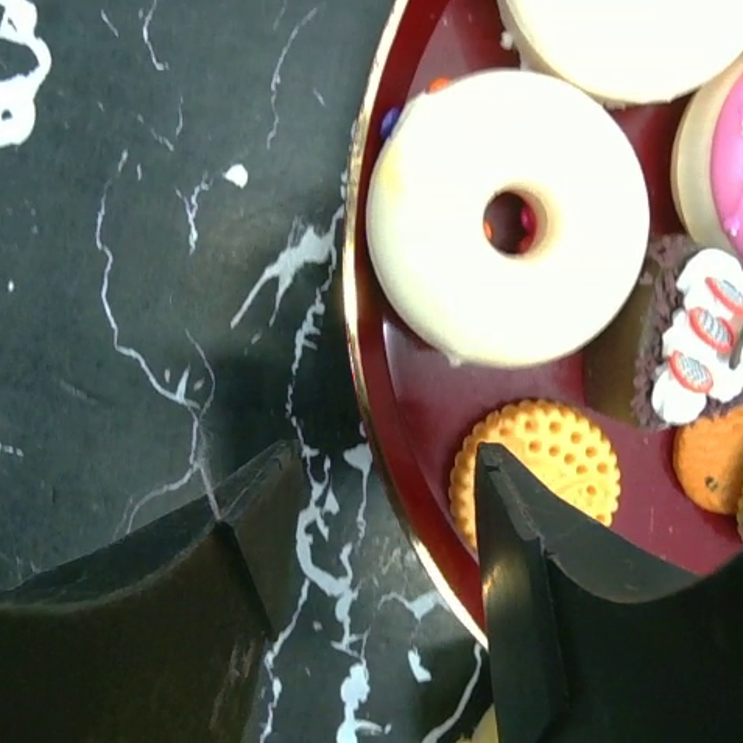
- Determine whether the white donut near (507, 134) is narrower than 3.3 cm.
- No
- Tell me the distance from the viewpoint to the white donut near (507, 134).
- 15.3 cm
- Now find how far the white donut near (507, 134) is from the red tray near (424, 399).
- 7.3 cm
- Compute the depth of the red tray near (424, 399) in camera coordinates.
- 18.8 cm
